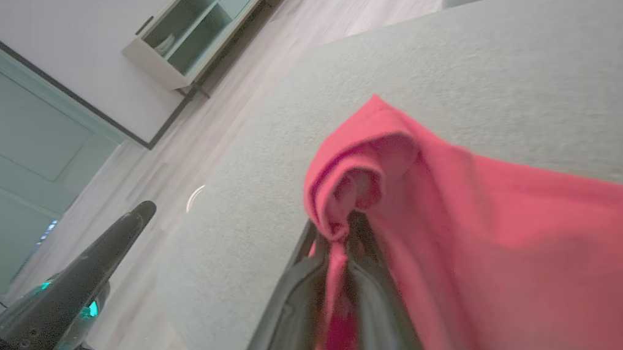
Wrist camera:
Seen from the camera, the spot at (132, 90) lies at a depth of 2.22 metres.
The 3D distance between the garment @ (523, 243) and the spot at (87, 152) comes to 3.60 metres.
As the crow flies, the spot at (561, 258) to the spot at (104, 42) is 2.58 metres.
The garment @ (523, 243) has a depth from the camera of 0.13 metres.
